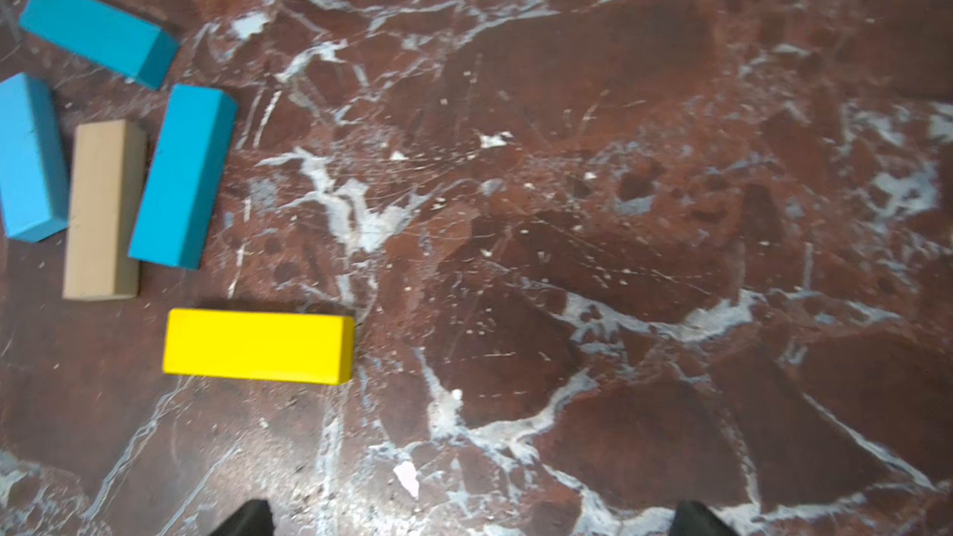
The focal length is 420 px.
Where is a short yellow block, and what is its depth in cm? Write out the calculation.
Pixel: (217, 343)
Opposite edges: (166, 339), (353, 351)
Apparent span = sqrt((353 - 166)**2 + (351 - 339)**2) = 187 px
Physical span ~ 9.5 cm
Depth = focal length * physical span / apparent span = 420 * 9.5 / 187 = 21.3 cm
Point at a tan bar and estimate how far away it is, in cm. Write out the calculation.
Pixel: (109, 144)
Opposite edges: (100, 300), (109, 121)
Apparent span = sqrt((109 - 100)**2 + (300 - 121)**2) = 179 px
Physical span ~ 9.1 cm
Depth = focal length * physical span / apparent span = 420 * 9.1 / 179 = 21.4 cm
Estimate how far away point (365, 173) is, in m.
0.23
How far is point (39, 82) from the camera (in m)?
0.25
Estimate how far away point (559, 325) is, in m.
0.20
